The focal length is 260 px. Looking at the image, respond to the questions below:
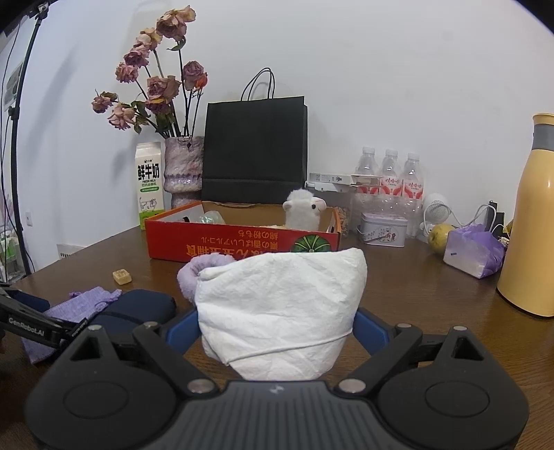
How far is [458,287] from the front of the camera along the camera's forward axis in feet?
1.114

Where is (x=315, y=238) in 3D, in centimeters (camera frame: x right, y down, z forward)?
(5.2, -1.6, 35.4)

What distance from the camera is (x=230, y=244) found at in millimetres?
382

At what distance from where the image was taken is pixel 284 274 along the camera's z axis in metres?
0.132

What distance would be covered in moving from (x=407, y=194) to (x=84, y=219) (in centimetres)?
118.9

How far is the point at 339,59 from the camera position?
1.777 ft

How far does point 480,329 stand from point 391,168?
1.585 ft

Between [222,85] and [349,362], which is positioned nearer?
[349,362]

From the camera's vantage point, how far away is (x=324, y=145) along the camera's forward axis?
2.063ft

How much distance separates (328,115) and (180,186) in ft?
1.388

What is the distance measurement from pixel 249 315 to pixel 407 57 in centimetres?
76.9

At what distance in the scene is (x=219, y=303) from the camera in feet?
0.432

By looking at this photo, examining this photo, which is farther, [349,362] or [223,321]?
[349,362]

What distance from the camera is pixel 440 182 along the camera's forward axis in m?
0.587

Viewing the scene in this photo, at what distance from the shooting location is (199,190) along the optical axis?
0.635m

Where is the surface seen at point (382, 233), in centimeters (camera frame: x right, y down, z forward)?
(22.8, -3.6, 53.2)

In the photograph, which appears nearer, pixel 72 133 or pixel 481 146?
pixel 481 146
